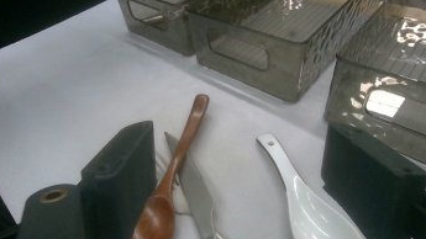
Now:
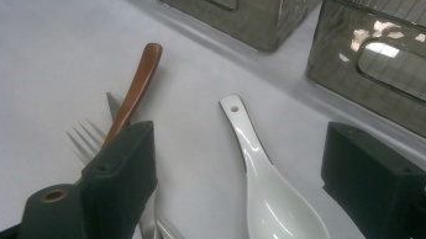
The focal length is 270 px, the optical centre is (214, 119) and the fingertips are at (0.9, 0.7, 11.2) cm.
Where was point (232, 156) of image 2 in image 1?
[271, 180]
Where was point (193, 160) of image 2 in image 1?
[239, 184]
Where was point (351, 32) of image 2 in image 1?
[358, 84]
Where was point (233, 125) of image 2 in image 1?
[271, 155]
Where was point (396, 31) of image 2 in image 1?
[393, 82]
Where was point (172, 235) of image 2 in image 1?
out of view
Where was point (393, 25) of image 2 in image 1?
[390, 78]
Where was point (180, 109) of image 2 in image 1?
[225, 145]
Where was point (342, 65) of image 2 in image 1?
[354, 109]
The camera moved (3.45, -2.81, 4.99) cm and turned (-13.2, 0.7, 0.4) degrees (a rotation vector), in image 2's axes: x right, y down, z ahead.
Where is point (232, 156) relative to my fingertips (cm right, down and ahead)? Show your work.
Match in image 1: (271, 180)
Lens distortion: small
With the camera's turn undone = (271, 180) rotated by (13.2, -0.7, -0.4) degrees = (266, 116)
Shift in y = 116 - 156 = -40 px
Pixels from centre = 116 - 119 = -3 px
Depth = (focal length * move down - pixels from centre * move ahead) / shift = (270 * (-2.81) - (-3) * 4.99) / (-40) = (-758.7 - (-14.97)) / (-40) = -743.73 / (-40) = 18.6 cm
Right of the camera = (x - centre x) * depth / focal length = (232 - 214) * 18.6 / 270 = 1.2 cm
Down from the camera = (y - centre y) * depth / focal length = (156 - 119) * 18.6 / 270 = 2.5 cm
Offset = (right, down, depth) - fingertips = (1.2, 2.5, 18.6) - (0.9, 0.7, 11.2) = (0.3, 1.8, 7.4) cm
If I closed now, would that point be between the fingertips? no
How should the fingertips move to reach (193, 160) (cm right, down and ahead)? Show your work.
Match in image 1: (239, 184)
Lens distortion: small
With the camera's turn undone = (239, 184) rotated by (13.2, -0.7, -0.4) degrees = (235, 120)
Shift in x = 235 - 193 = 42 px
Pixels from centre = 235 - 214 = 21 px
Depth = (focal length * move right - pixels from centre * move ahead) / shift = (270 * 3.45 - 21 * 4.99) / 42 = (931.5 - 104.79) / 42 = 826.71 / 42 = 19.7 cm
Right of the camera = (x - centre x) * depth / focal length = (193 - 214) * 19.7 / 270 = -1.5 cm
Down from the camera = (y - centre y) * depth / focal length = (160 - 119) * 19.7 / 270 = 3.0 cm
Offset = (right, down, depth) - fingertips = (-1.5, 3.0, 19.7) - (0.9, 0.7, 11.2) = (-2.4, 2.3, 8.5) cm
If I closed now, would that point be between the fingertips? no
